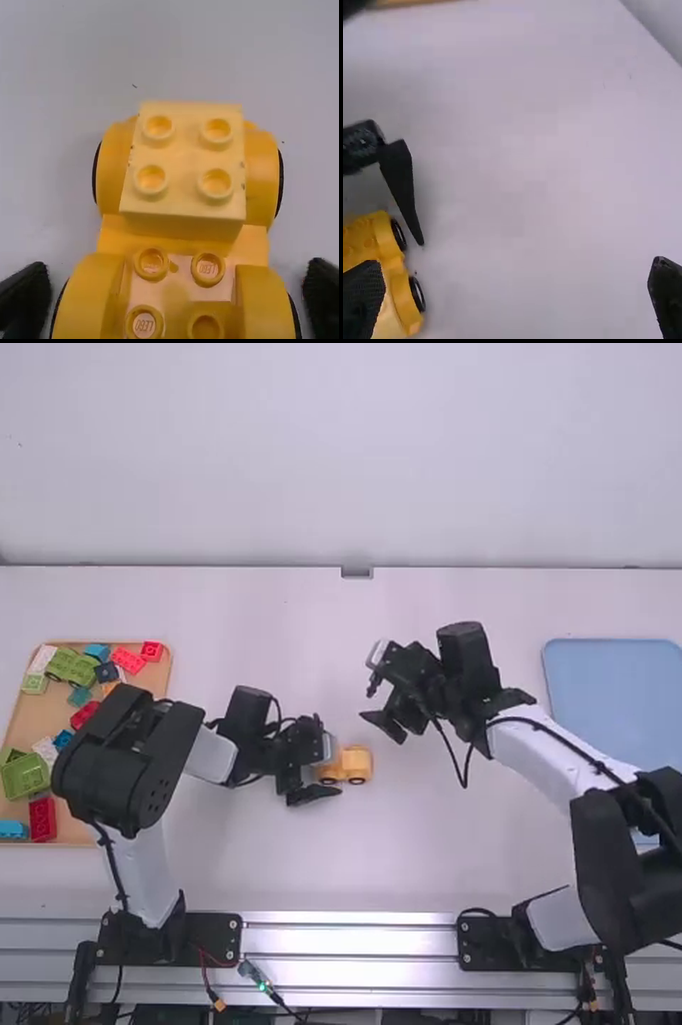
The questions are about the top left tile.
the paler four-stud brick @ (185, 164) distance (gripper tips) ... 39 millimetres
